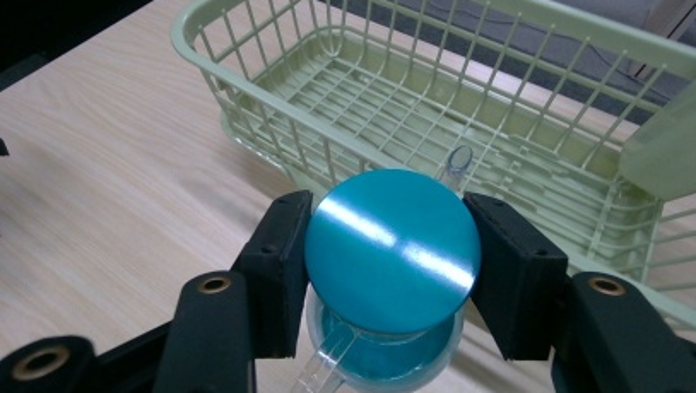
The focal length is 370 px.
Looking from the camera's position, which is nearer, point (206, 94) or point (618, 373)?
point (618, 373)

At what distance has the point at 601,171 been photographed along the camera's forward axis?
0.37 meters

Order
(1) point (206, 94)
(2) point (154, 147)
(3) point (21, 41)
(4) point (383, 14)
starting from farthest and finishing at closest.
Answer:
1. (4) point (383, 14)
2. (3) point (21, 41)
3. (1) point (206, 94)
4. (2) point (154, 147)

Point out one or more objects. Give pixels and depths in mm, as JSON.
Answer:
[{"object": "cup", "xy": [392, 246], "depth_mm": 78}]

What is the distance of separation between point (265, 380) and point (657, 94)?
1702 millimetres

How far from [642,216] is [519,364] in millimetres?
169

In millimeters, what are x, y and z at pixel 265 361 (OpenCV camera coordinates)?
(-66, 134, 301)

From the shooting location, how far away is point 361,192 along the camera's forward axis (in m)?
0.09

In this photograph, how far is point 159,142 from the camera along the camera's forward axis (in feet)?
1.37

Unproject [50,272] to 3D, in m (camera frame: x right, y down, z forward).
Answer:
(-0.271, 0.069, 0.339)

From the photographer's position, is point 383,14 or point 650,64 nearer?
point 650,64

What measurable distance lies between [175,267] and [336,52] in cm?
29.4

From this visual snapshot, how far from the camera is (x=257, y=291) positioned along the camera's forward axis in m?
0.07

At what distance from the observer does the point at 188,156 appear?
40.7 cm

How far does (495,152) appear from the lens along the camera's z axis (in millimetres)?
375

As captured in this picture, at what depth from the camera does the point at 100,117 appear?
1.429 ft

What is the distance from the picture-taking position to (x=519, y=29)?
155.8 cm

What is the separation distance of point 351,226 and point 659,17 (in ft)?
6.21
